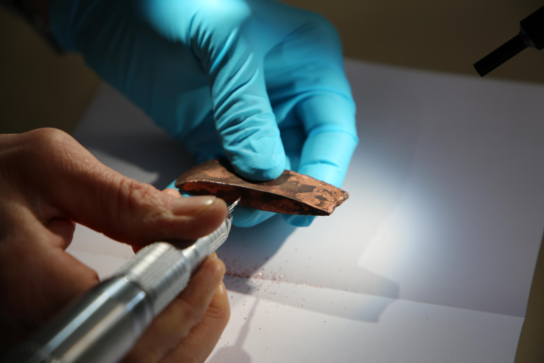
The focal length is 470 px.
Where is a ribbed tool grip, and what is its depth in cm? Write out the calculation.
Pixel: (158, 272)
Opposite edges: (130, 258), (185, 286)
Apparent size = √((185 - 130)² + (286 - 258)²) = 62 px
Real size ≈ 2.0 cm
Depth = focal length × real size / apparent size = 470 × 2.0 / 62 = 15.2 cm
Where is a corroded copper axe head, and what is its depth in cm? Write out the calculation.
Pixel: (264, 192)
Opposite edges: (179, 177), (342, 202)
Apparent size = √((342 - 179)² + (202 - 177)²) = 165 px
Real size ≈ 7.6 cm
Depth = focal length × real size / apparent size = 470 × 7.6 / 165 = 21.6 cm
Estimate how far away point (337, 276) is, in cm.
23.2
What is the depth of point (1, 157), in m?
0.184
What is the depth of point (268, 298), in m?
0.225
